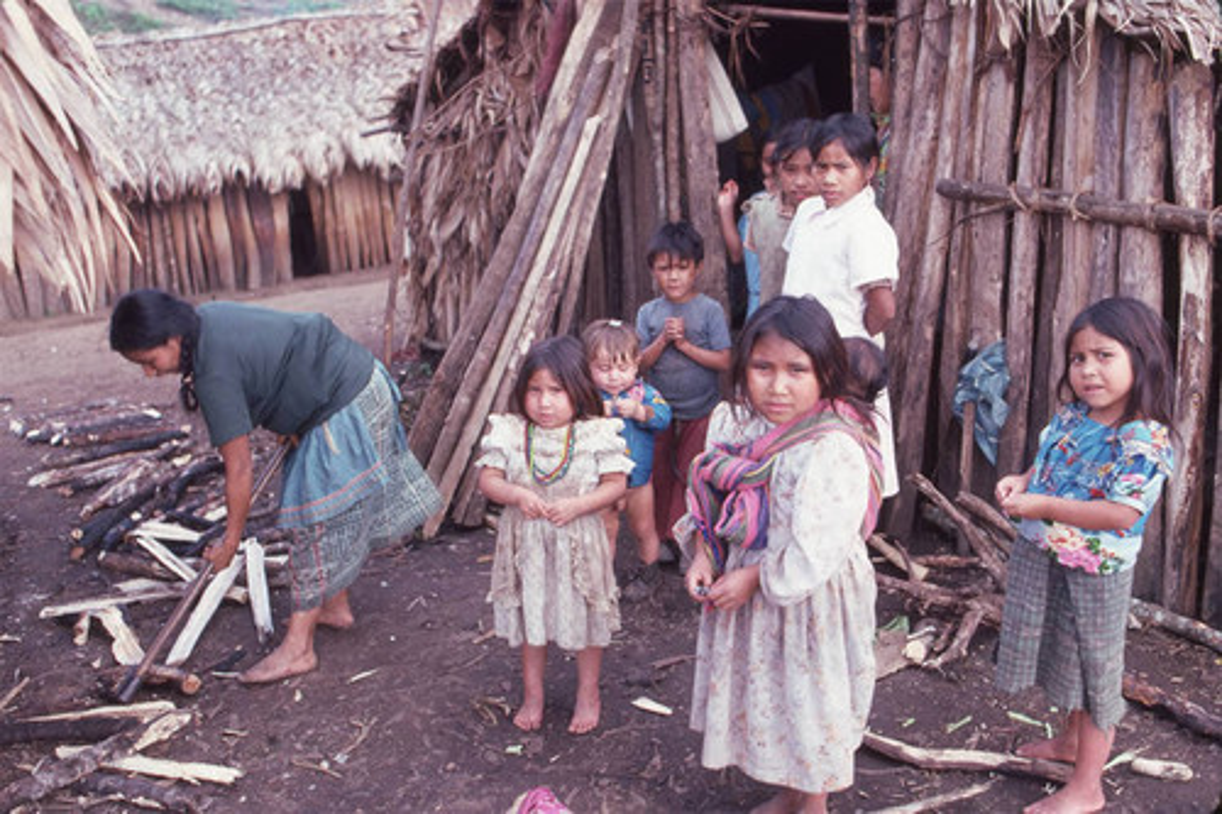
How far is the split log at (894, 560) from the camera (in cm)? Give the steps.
Endpoints: (868, 538), (925, 579)
Physical span ~ 31.3 cm
Span in the image = sqrt((925 - 868)**2 + (579 - 538)**2) = 70 px
Focal length ~ 1000 px
Distance = focal length * physical span / span in the image = 1000 * 31.3 / 70 = 447.1 cm
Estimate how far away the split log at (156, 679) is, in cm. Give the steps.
Endpoints: (97, 682), (202, 679)
Physical span ~ 39.6 cm
Span in the image = sqrt((202 - 97)**2 + (682 - 679)**2) = 105 px
Distance = focal length * physical span / span in the image = 1000 * 39.6 / 105 = 377.1 cm
